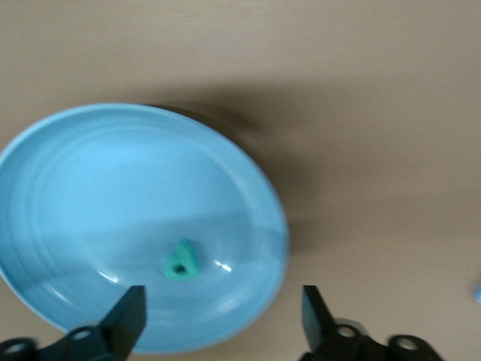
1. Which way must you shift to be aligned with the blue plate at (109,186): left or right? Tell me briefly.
Confirmed: left.
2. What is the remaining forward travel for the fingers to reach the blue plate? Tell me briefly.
0.040 m in the pointing direction.
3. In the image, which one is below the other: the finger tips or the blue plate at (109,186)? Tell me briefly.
In the image, the finger tips are below the blue plate at (109,186).
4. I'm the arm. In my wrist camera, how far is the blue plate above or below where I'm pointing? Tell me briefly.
Just 0.057 m up.
